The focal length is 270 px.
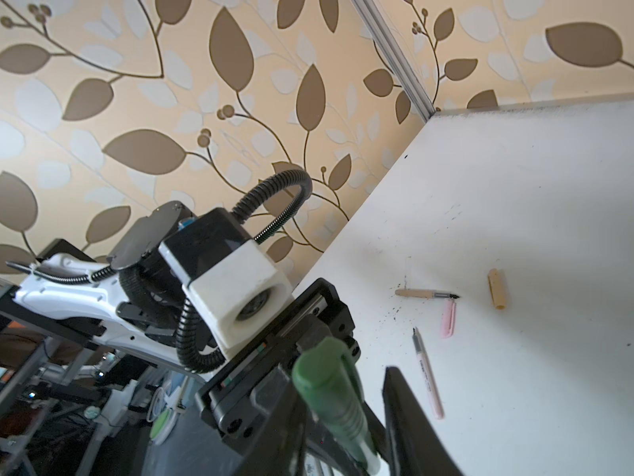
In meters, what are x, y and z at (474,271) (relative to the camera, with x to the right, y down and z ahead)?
(0.254, 0.049, 0.403)

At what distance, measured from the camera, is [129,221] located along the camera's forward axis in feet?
2.26

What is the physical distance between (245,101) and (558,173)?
0.67 meters

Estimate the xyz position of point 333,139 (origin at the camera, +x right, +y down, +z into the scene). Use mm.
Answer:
(53, -270, 771)

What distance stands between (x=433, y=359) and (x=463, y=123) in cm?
54.2

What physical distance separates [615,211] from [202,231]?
0.47 metres

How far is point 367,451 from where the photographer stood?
10.5cm

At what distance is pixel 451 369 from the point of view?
13.94 inches

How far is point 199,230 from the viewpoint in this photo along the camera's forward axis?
0.12 metres

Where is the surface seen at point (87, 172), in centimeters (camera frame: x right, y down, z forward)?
(-49.4, -13.5, 63.6)

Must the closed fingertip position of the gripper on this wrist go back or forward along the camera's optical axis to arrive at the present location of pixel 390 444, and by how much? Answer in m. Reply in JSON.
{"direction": "back", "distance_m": 0.030}

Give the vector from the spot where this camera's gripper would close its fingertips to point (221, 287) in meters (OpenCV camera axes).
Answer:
(-0.046, -0.030, 0.013)

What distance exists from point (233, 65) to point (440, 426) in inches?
30.42

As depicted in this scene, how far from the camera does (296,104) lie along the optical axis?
0.71 m

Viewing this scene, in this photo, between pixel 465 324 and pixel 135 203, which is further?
pixel 135 203

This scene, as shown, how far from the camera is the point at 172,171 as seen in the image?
0.68 m

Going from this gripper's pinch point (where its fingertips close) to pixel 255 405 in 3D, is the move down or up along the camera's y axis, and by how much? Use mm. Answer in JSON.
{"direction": "down", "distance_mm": 33}

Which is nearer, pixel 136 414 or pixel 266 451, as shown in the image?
pixel 266 451

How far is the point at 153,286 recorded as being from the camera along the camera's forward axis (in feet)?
0.65

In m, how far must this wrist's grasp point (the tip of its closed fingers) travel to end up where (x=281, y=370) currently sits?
0.07

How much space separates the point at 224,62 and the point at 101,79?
0.800 feet

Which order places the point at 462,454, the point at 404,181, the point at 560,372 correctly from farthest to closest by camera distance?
the point at 404,181
the point at 462,454
the point at 560,372

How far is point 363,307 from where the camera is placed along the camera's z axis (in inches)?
21.35

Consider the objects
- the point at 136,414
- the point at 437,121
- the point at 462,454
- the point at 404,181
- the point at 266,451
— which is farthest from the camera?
the point at 136,414

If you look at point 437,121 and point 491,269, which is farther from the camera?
point 437,121

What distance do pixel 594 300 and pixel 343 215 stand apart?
64.1cm

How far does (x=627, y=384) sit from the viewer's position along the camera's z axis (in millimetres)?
226
